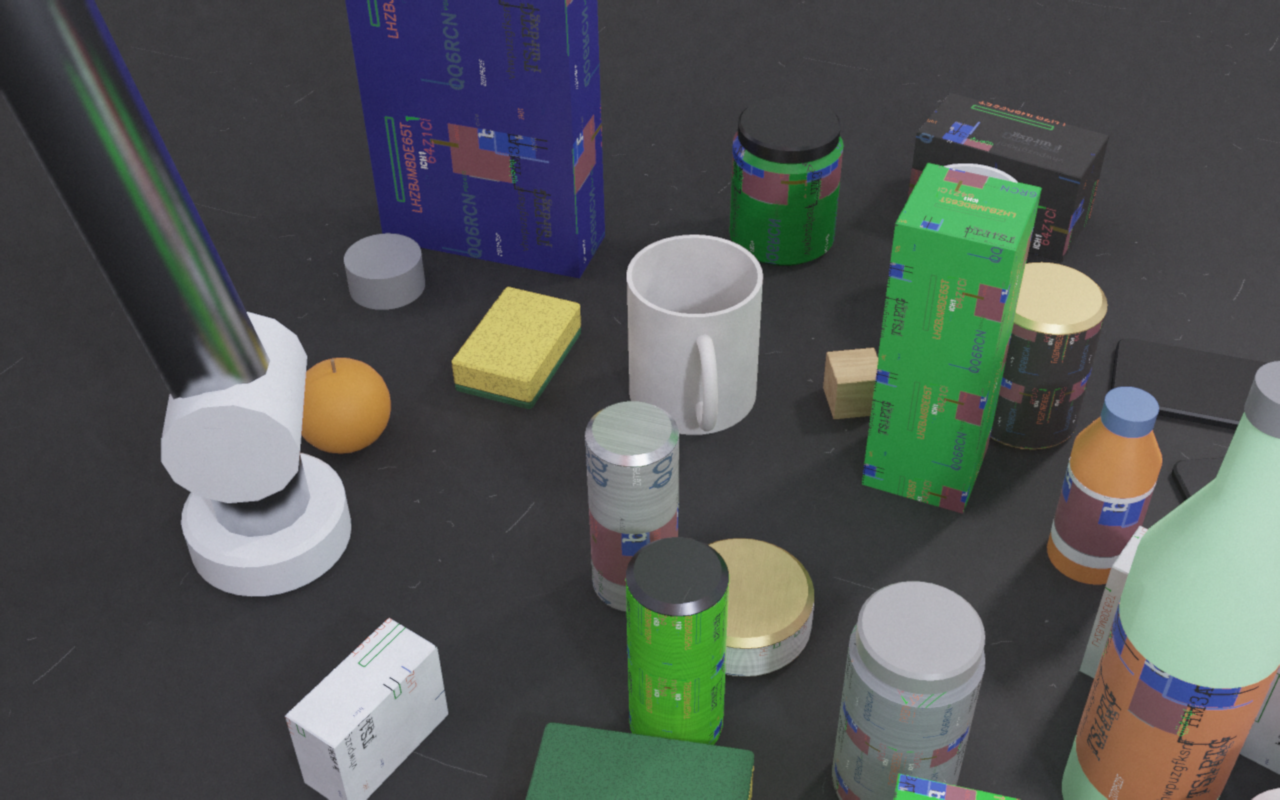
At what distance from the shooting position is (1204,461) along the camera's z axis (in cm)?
97.0

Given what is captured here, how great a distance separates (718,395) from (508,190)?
25.0 centimetres

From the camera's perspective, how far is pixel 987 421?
934 mm

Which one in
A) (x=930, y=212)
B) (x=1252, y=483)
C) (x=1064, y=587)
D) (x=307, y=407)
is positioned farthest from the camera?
(x=307, y=407)

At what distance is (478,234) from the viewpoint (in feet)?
3.75

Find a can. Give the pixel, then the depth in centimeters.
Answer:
(629,489), 81.2 centimeters

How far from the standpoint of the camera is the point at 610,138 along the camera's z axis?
129.5 cm

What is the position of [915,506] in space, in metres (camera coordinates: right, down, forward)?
(0.182, 0.070, 0.953)

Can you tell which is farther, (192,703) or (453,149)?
(453,149)

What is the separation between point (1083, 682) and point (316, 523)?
1.550ft

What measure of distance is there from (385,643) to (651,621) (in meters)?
0.16

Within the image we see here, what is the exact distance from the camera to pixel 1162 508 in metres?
0.95

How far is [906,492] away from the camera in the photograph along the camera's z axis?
95.6 centimetres

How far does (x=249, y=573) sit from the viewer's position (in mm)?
883

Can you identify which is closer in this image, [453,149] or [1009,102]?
[453,149]

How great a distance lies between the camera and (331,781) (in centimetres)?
77.4

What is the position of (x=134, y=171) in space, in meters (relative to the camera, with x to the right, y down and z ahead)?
(-0.252, -0.114, 0.721)

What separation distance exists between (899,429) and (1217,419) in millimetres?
247
